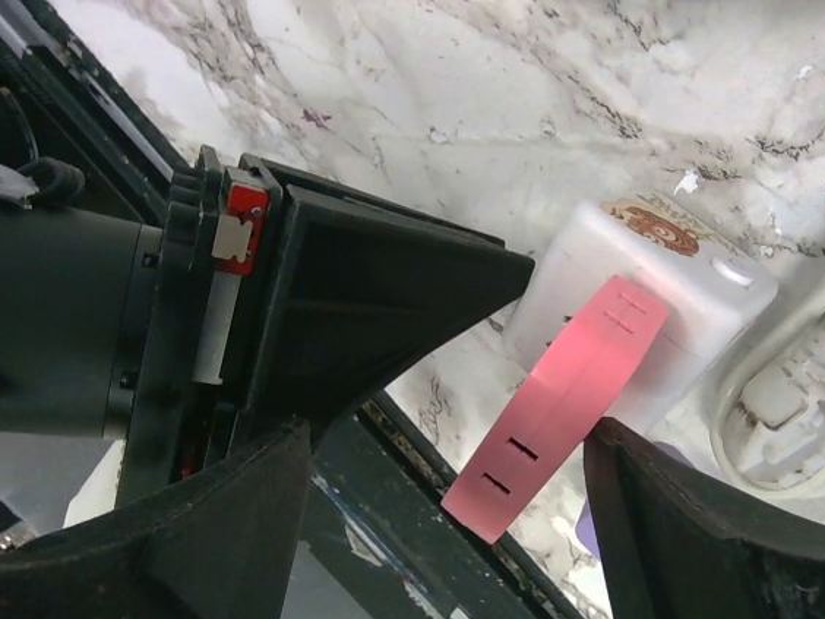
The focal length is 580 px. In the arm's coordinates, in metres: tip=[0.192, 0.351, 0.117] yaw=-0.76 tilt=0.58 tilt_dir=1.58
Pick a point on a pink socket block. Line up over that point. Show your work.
Pink socket block: pixel (582, 372)
Where the gripper would land: (514, 355)
Gap right in the picture ≈ 0.032 m
Gap up in the picture ≈ 0.022 m, ignoring height (the point only appears below the landing spot because of the viewpoint)
Picture right, in the arm's axes = (cos(yaw), sin(yaw)) = (cos(-0.76), sin(-0.76)) = (0.725, -0.689)
Picture up, in the arm's axes = (-sin(yaw), cos(yaw)) = (0.689, 0.725)
Move = gap right · picture right + gap up · picture up = 0.032 · (0.725, -0.689) + 0.022 · (0.689, 0.725) = (0.038, -0.006) m
Target = tip + move = (0.192, 0.351) + (0.038, -0.006) = (0.230, 0.345) m
Length of the move = √(0.038² + (-0.006)²) = 0.038 m
Lined up already (within 0.02 m)? 0.038 ≥ 0.02, so no
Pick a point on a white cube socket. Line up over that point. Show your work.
White cube socket: pixel (641, 237)
Where the gripper would land: (514, 355)
Gap right in the picture ≈ 0.035 m
Gap up in the picture ≈ 0.043 m
Picture right, in the arm's axes = (cos(yaw), sin(yaw)) = (cos(-0.76), sin(-0.76)) = (0.725, -0.689)
Picture up, in the arm's axes = (-sin(yaw), cos(yaw)) = (0.689, 0.725)
Move = gap right · picture right + gap up · picture up = 0.035 · (0.725, -0.689) + 0.043 · (0.689, 0.725) = (0.055, 0.007) m
Target = tip + move = (0.192, 0.351) + (0.055, 0.007) = (0.247, 0.358) m
Length of the move = √(0.055² + 0.007²) = 0.055 m
Lined up already (within 0.02 m)? 0.055 ≥ 0.02, so no
